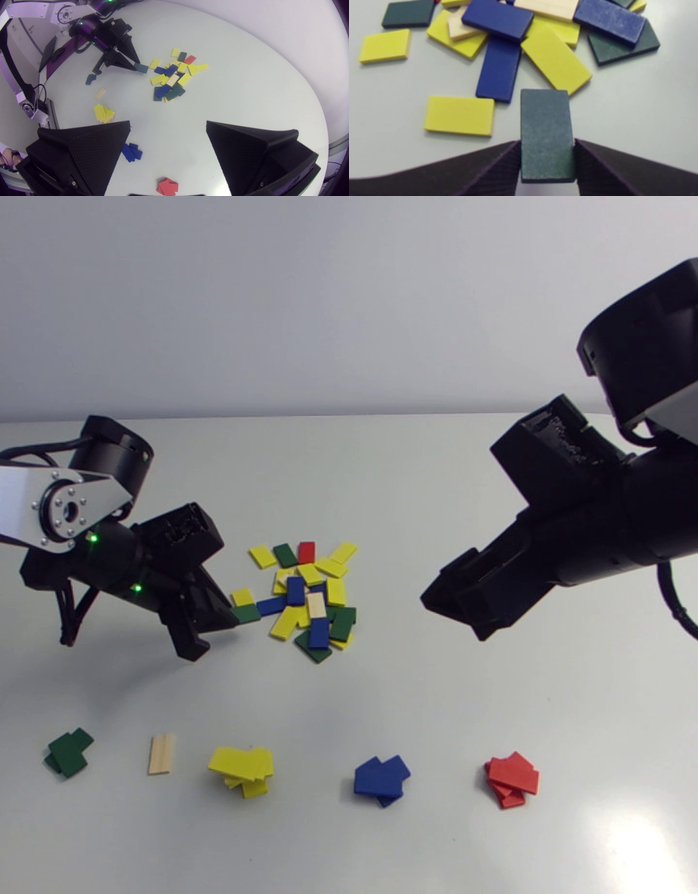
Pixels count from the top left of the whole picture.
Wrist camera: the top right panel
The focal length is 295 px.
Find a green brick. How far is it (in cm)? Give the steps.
Pixel: (547, 135)
Edge pixels: (521, 136), (572, 135)
Size in the image = sqrt((572 - 521)**2 + (136 - 135)**2) = 51 px
Physical size ~ 2.3 cm
Depth = focal length * physical size / size in the image = 295 * 2.3 / 51 = 13.3 cm
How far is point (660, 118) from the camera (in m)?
0.16
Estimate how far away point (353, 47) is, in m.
0.20
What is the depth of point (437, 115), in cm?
16.5
